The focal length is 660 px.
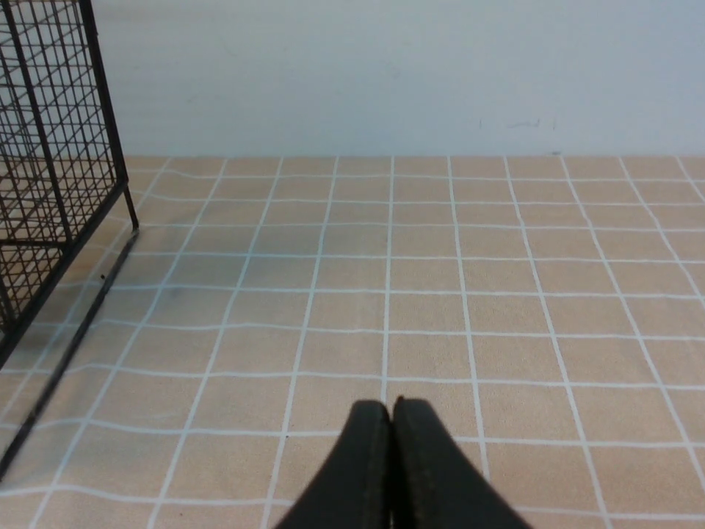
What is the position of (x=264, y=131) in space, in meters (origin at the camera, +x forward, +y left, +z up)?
(0.578, 0.076, 0.114)

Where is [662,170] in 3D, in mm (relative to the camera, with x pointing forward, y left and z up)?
(558, -260, 79)

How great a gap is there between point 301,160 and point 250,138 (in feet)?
0.155

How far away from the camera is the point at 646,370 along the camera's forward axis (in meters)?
0.359

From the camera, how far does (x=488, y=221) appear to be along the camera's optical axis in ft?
1.629

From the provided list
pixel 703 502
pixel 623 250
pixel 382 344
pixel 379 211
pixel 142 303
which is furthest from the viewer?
pixel 379 211

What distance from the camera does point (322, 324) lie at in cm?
39.9

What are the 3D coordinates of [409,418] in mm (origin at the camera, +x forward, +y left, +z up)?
(104, -9, -24)

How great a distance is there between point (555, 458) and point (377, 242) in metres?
0.210

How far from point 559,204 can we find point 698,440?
236 millimetres

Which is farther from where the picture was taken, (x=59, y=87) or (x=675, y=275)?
(x=59, y=87)

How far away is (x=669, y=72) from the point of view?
53.0 cm

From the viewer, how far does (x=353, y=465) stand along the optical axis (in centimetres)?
9.0

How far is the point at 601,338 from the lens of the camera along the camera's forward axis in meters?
0.383

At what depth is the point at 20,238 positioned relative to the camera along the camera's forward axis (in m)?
0.484

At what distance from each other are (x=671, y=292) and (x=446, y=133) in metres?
0.235

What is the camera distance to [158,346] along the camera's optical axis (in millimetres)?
385

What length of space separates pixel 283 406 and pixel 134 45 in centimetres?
34.4

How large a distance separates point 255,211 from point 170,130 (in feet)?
0.422

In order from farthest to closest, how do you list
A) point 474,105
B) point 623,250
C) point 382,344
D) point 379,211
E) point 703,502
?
point 474,105, point 379,211, point 623,250, point 382,344, point 703,502

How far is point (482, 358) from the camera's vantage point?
14.57 inches

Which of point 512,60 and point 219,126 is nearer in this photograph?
point 512,60
